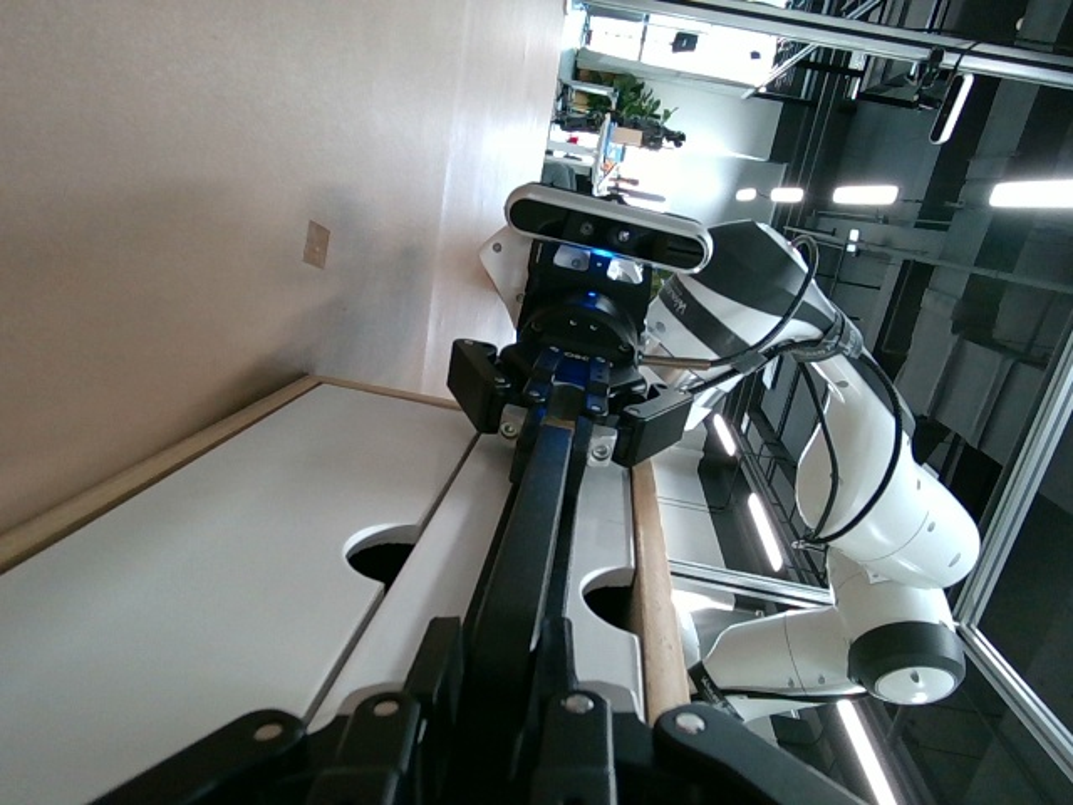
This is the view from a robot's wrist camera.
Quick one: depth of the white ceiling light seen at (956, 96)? 1.184 m
